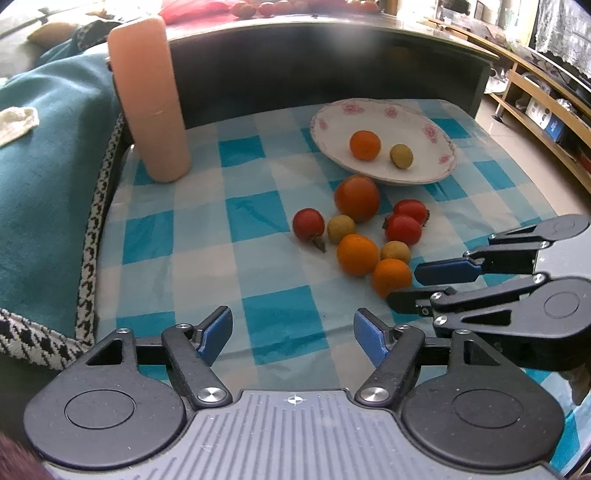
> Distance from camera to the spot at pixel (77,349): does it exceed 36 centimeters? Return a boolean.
false
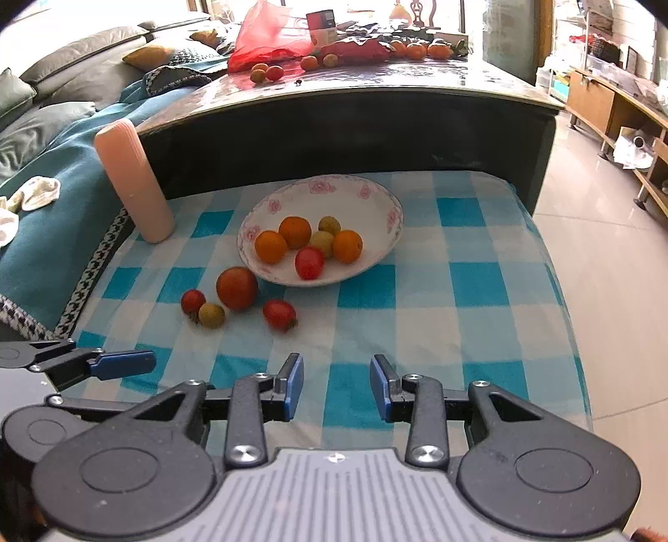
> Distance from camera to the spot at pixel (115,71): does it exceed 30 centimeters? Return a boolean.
true
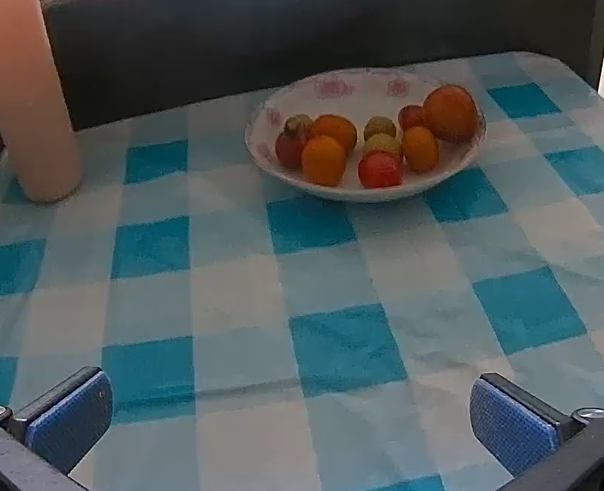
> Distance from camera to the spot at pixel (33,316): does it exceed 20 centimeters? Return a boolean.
true
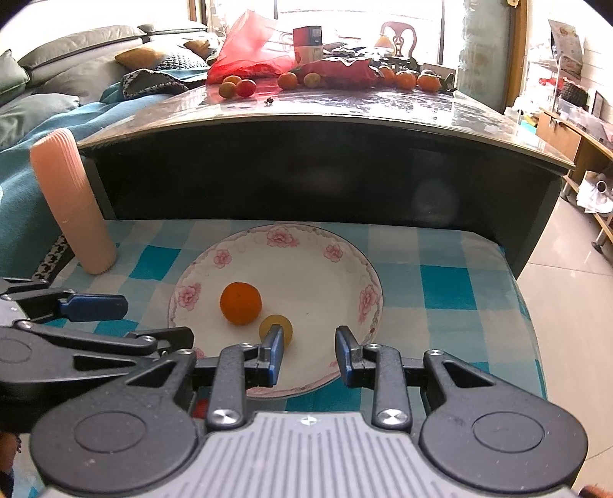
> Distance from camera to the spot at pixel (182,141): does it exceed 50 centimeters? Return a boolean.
false
